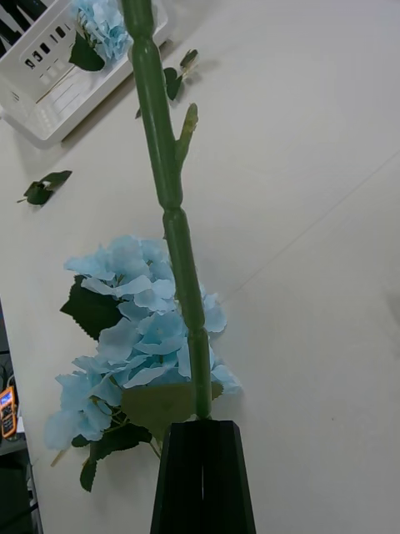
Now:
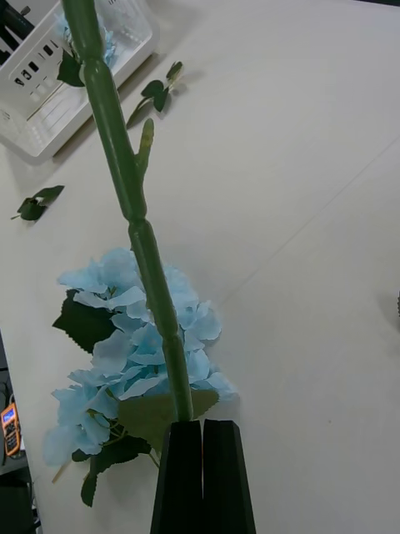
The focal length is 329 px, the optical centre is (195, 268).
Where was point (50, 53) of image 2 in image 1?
[62, 35]
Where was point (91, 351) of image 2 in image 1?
[97, 338]
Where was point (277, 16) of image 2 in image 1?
[296, 6]
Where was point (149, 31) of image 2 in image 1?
[165, 17]
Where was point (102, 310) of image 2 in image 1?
[109, 298]
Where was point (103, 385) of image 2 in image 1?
[108, 372]
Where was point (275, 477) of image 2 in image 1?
[275, 472]
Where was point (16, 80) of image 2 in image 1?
[26, 61]
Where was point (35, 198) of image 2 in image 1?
[42, 182]
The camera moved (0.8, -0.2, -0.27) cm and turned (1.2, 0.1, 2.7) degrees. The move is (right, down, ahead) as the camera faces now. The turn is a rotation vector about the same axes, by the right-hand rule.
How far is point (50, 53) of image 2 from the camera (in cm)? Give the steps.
Same point in image 1: (62, 35)
Lens distortion: small
Without the rotation = (62, 35) rotated by (-1.2, -0.1, -2.7) degrees = (53, 51)
Shift in x = 53 − 50 = 3 px, too small to triangulate
Depth by eye ≈ 74.3 cm
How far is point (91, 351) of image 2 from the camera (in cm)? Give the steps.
Same point in image 1: (97, 338)
Lens distortion: small
Without the rotation = (97, 338) rotated by (-1.2, -0.1, -2.7) degrees = (99, 350)
Shift in x = 99 − 91 = 8 px, too small to triangulate
Depth by eye ≈ 27.8 cm
